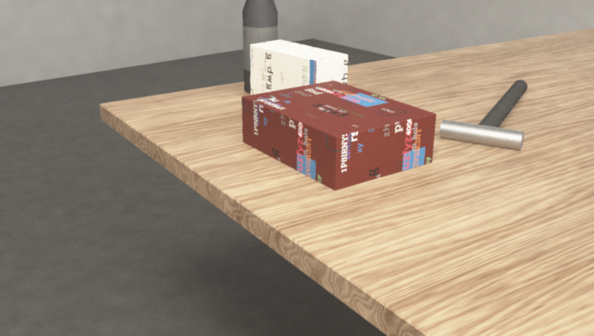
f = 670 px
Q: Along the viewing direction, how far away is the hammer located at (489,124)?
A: 0.933 meters
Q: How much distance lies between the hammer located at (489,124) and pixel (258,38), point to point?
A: 0.415 meters
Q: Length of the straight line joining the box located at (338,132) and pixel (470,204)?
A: 0.167 meters
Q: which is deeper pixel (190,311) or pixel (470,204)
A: Pixel (190,311)
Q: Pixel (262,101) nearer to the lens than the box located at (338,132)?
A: No
